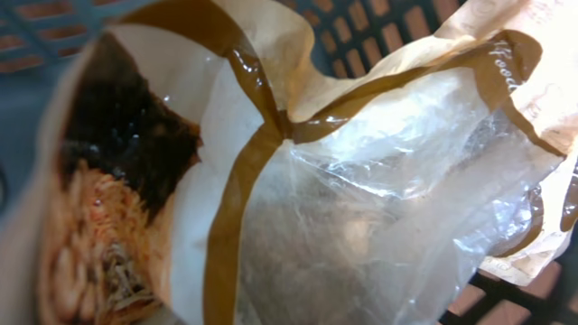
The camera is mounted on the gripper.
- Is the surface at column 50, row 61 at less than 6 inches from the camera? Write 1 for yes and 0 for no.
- 0
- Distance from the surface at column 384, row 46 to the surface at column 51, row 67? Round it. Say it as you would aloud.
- ten inches
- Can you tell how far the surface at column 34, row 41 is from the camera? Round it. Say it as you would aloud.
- seven inches
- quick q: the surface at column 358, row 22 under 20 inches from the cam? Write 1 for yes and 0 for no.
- 1
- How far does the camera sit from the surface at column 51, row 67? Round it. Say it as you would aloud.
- eight inches
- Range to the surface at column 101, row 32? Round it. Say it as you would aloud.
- eight inches
